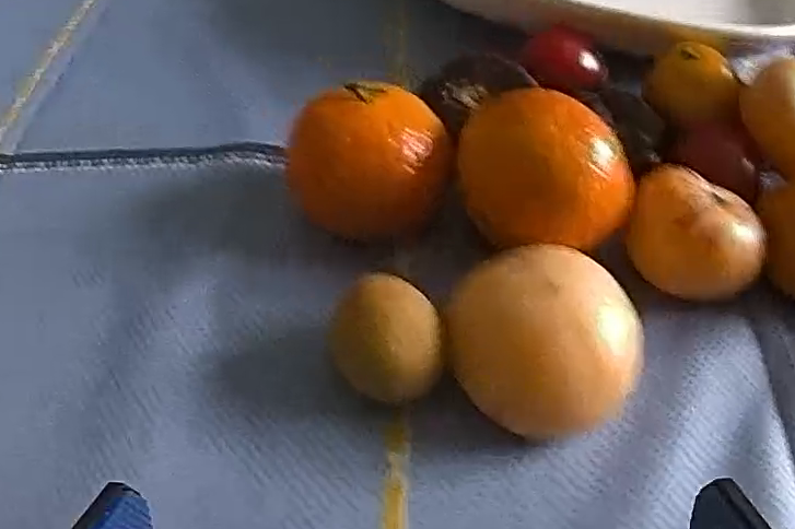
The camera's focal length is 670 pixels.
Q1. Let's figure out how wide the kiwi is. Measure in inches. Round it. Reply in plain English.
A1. The width across the kiwi works out to 1 in.

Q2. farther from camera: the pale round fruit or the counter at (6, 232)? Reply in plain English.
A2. From the camera's viewpoint, the farther of the pale round fruit and the counter is the counter.

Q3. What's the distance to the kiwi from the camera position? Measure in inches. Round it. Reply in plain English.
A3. The estimated depth of the kiwi from the camera is 6 in.

